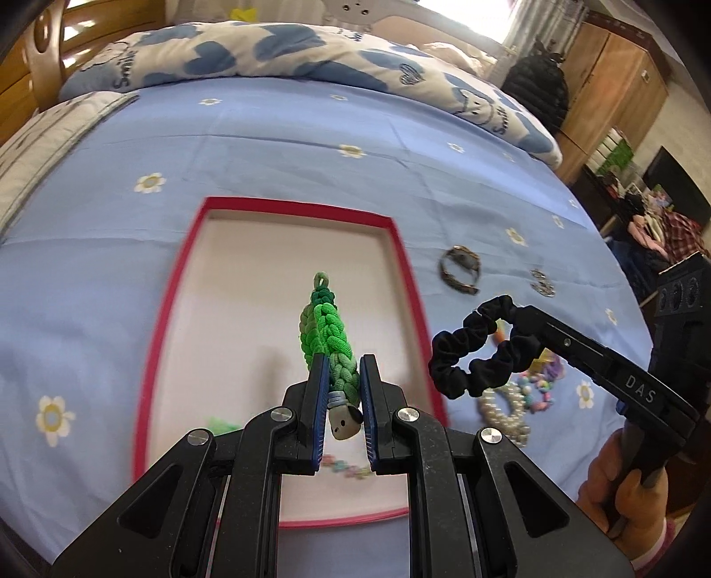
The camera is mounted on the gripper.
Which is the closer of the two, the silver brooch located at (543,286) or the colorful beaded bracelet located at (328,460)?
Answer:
The colorful beaded bracelet.
